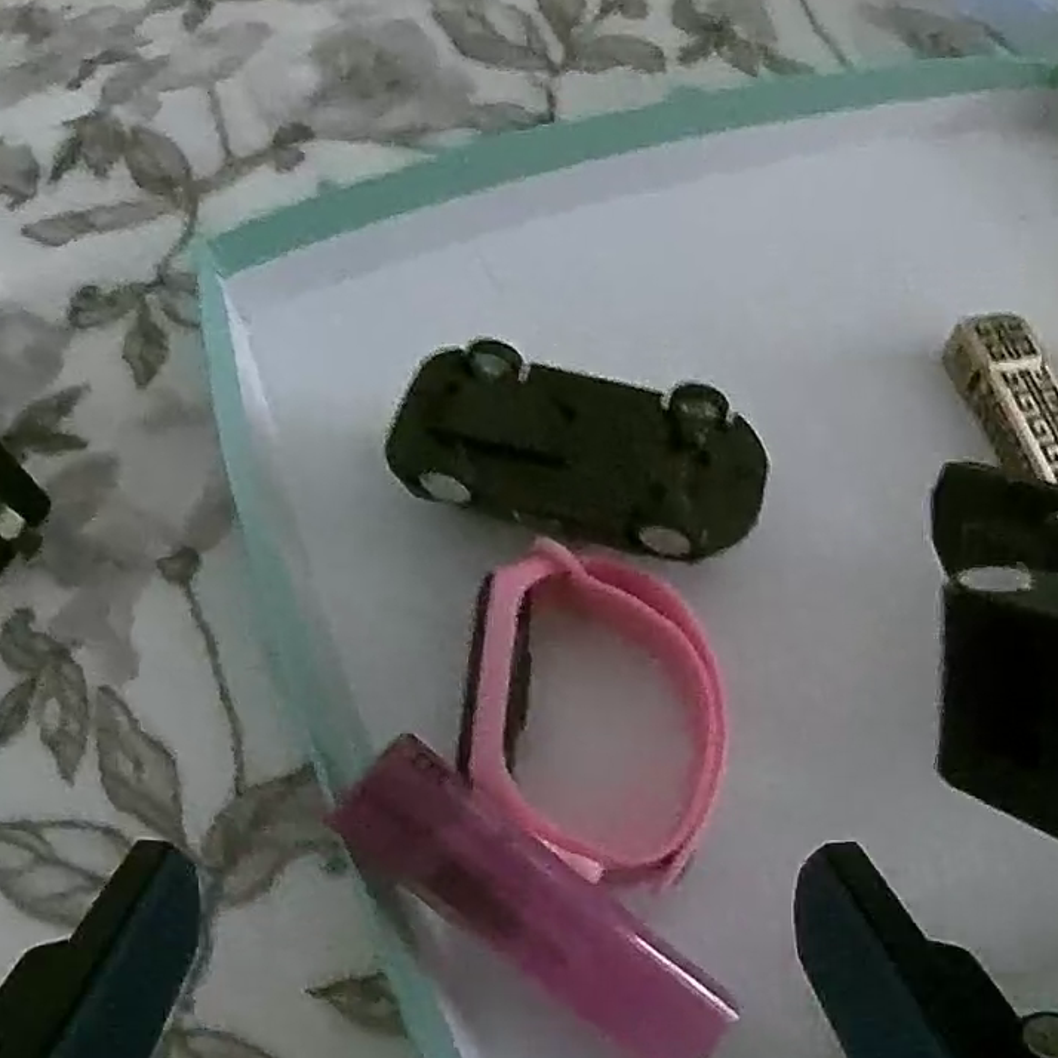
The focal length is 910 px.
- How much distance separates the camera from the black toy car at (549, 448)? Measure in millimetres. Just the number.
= 172
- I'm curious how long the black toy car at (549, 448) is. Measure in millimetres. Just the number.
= 73
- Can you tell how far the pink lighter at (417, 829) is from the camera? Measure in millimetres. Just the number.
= 140
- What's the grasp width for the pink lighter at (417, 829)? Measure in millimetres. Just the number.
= 18
